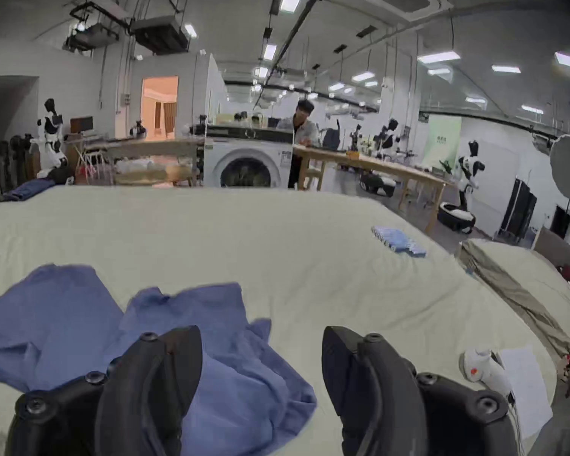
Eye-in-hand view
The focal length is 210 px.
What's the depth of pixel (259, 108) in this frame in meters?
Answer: Approximately 7.30 meters.
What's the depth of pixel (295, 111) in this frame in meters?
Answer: Approximately 2.25 meters.
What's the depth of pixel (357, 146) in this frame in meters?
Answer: Approximately 6.11 meters.
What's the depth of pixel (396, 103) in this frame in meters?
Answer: Approximately 5.21 meters.
